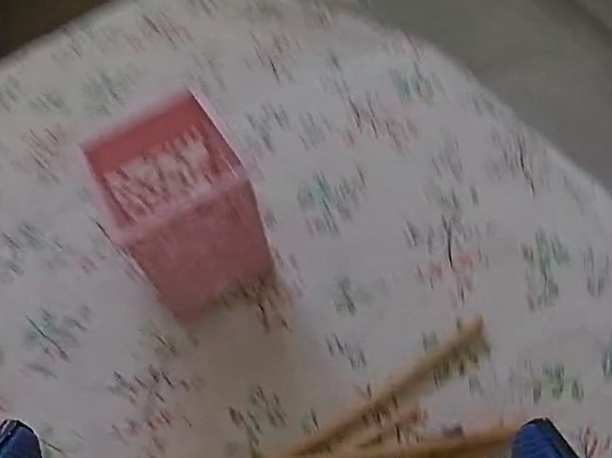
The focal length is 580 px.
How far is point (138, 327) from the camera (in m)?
0.343
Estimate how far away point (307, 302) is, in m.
0.340
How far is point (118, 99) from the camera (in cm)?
43.9
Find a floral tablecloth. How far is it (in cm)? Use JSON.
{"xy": [55, 368], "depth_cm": 33.5}
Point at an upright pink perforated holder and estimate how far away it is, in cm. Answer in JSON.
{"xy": [186, 208], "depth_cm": 25.8}
